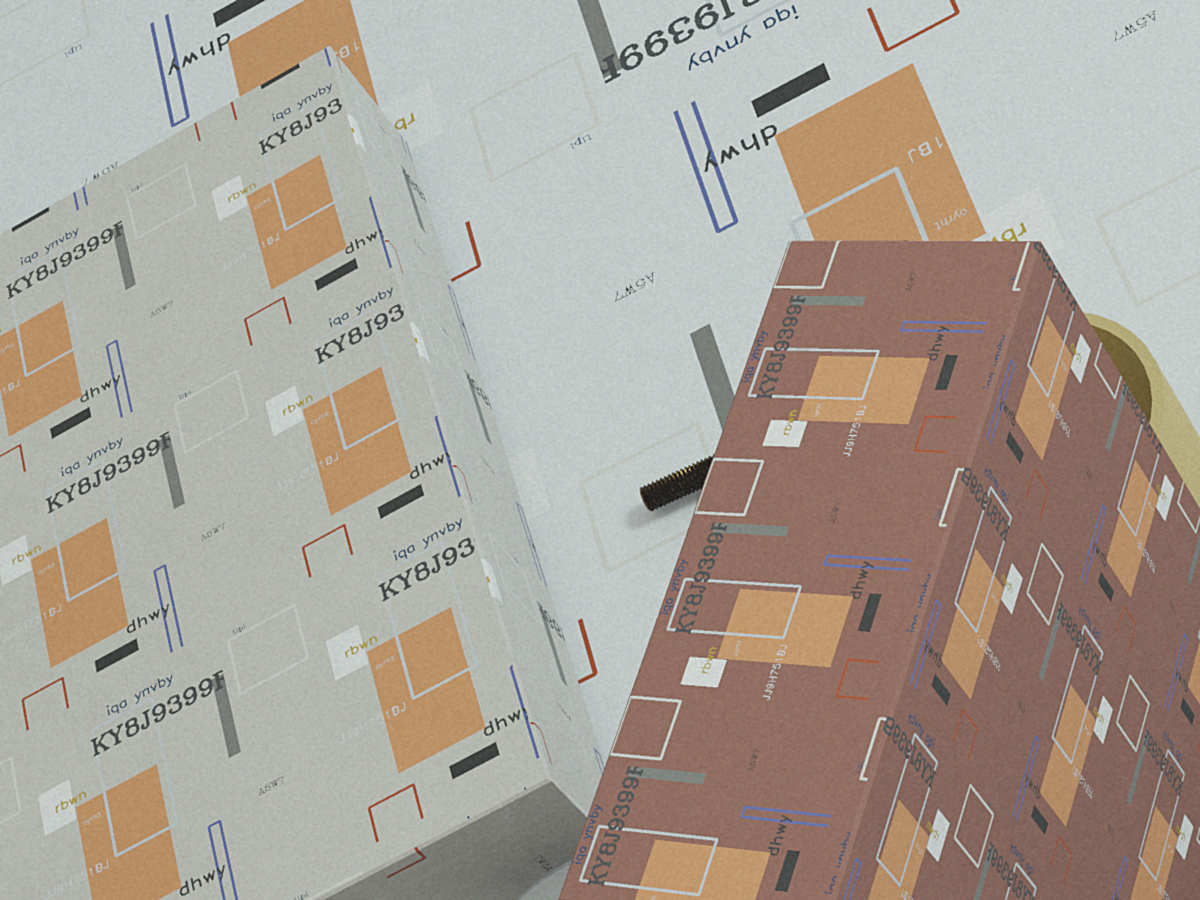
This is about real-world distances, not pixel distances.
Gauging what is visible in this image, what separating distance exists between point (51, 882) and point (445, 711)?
0.397ft

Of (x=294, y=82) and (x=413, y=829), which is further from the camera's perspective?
(x=294, y=82)

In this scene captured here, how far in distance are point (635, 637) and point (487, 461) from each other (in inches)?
2.81

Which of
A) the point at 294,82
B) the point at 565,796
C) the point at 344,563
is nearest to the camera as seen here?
the point at 565,796

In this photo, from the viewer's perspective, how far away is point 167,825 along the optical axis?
35.63 inches

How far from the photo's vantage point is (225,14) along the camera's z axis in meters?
1.169

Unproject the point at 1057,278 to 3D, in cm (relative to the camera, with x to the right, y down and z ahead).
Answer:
(9.0, -3.4, 66.7)

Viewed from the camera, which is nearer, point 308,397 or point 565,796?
point 565,796

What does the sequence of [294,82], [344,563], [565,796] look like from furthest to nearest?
[294,82] > [344,563] > [565,796]

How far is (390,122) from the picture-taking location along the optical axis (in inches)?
42.54

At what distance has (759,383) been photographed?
0.671m

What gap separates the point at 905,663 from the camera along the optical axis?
24.35 inches

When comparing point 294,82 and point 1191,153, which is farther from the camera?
point 294,82

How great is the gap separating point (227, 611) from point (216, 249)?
0.445 ft

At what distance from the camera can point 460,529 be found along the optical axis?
916 millimetres

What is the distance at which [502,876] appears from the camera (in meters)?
0.880

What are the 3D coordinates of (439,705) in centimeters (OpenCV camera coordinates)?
(-4.2, 6.7, 88.5)

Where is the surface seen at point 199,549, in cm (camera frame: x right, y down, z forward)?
(-11.3, 2.8, 95.7)

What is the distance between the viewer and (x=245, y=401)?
3.219 ft

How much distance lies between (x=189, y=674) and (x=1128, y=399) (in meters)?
0.330

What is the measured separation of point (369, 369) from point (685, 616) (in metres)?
0.333

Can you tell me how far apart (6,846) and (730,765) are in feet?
1.180

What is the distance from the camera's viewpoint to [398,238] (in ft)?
3.302
